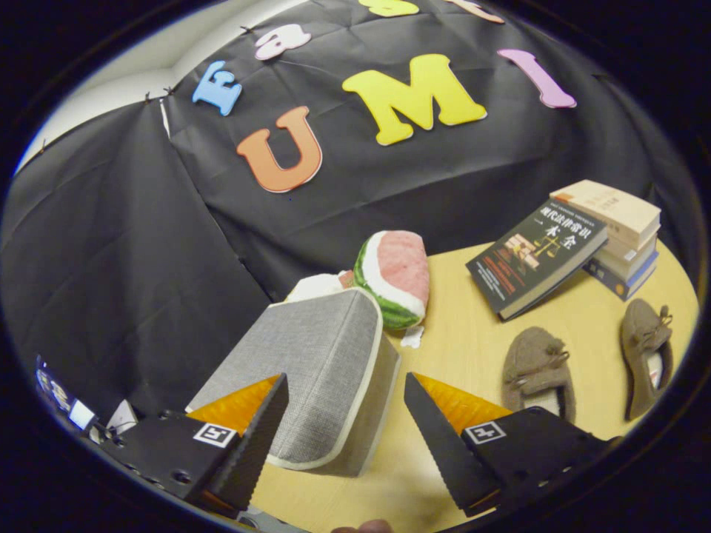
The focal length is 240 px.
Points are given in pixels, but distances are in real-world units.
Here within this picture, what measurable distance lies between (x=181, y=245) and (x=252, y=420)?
99.8cm

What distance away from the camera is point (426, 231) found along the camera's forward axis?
719 mm

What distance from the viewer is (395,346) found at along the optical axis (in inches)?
16.69

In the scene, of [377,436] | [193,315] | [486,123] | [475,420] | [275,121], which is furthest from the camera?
[193,315]

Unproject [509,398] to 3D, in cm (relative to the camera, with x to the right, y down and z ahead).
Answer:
(20.3, 19.7, 21.3)

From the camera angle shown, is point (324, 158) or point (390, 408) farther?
point (324, 158)

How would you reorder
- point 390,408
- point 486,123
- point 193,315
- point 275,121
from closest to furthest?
point 390,408, point 486,123, point 275,121, point 193,315

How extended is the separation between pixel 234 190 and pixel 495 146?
948 millimetres

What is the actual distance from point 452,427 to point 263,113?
99.9 cm

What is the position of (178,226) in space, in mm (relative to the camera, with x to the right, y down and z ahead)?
(-740, -194, 780)

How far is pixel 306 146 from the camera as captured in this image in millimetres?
683

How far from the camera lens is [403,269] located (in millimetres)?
434

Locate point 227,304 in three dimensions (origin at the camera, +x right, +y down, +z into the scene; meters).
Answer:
(-0.552, 0.187, 0.915)

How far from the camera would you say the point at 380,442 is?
245 millimetres

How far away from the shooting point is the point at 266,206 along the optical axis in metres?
0.837

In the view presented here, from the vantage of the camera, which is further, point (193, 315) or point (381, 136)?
point (193, 315)

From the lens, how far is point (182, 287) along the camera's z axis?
0.782m

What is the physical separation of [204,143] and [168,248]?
0.547 m

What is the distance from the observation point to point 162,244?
728mm

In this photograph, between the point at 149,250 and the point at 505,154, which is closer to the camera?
the point at 505,154

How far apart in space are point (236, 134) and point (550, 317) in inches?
45.03

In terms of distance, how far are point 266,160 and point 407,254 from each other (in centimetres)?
65.7

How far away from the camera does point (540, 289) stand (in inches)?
11.88
